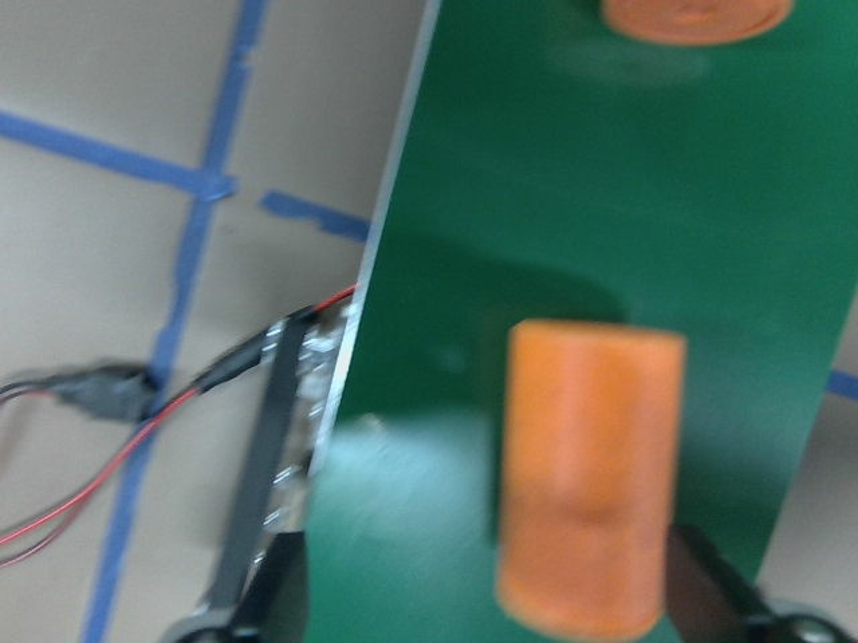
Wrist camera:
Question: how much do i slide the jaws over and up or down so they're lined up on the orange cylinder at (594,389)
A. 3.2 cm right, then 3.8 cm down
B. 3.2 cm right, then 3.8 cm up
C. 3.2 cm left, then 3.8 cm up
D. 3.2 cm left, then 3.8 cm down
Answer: B. 3.2 cm right, then 3.8 cm up

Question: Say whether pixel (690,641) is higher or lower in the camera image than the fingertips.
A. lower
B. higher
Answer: A. lower

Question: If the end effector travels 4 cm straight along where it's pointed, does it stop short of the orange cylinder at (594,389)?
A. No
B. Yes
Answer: A. No

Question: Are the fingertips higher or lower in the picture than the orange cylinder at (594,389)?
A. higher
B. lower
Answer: B. lower

